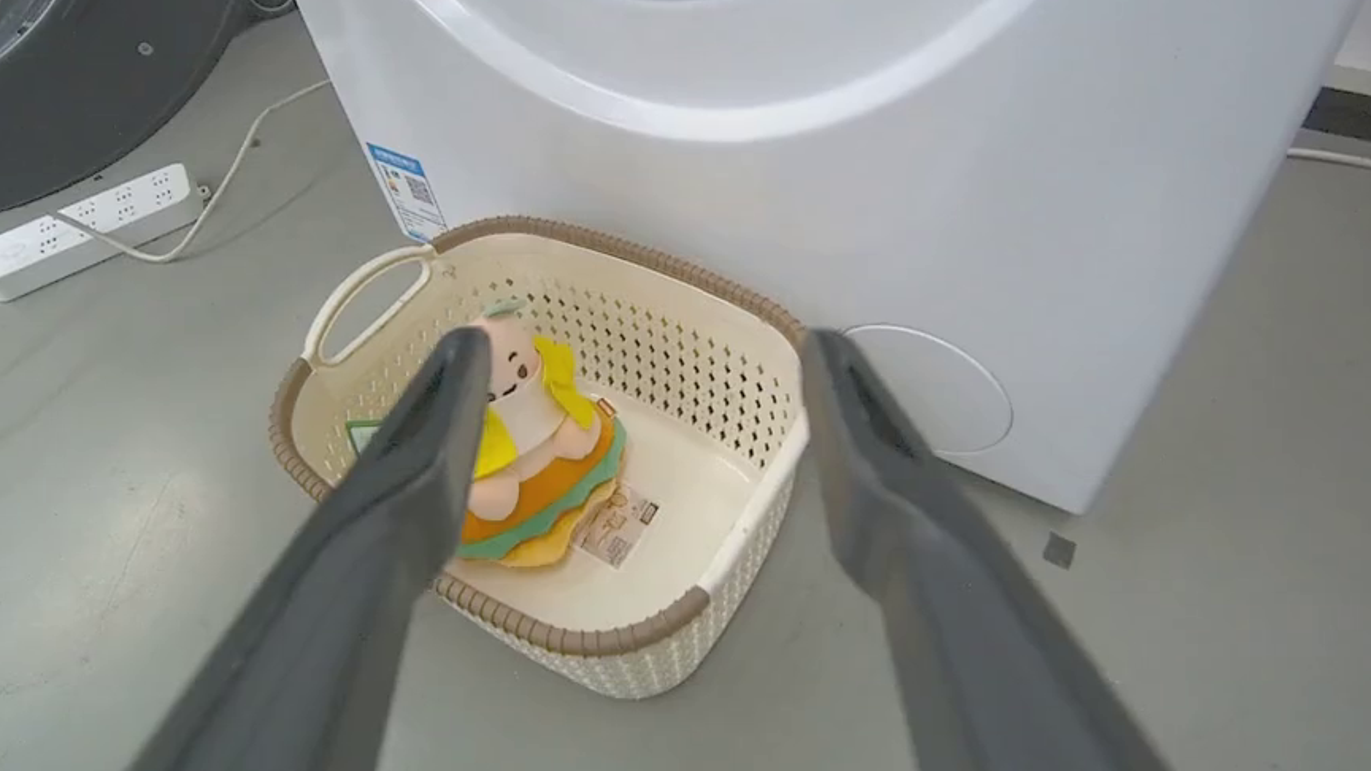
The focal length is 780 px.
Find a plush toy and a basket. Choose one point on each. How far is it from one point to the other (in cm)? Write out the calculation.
Plush toy: at (553, 441), depth ≈ 49.3 cm
Basket: at (686, 346), depth ≈ 53.1 cm
Difference across the image ≈ 10.5 cm
Depth difference = 53.1 − 49.3 = 3.8 cm
Total distance = √(difference across the image² + depth difference²) = √(10.5² + 3.8²) = 11.2 cm
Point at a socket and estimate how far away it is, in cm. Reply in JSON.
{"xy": [143, 207], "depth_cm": 88.5}
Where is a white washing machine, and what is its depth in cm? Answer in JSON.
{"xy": [856, 16], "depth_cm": 35.6}
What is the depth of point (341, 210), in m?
0.87
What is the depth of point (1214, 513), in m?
0.49
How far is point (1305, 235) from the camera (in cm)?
63.8
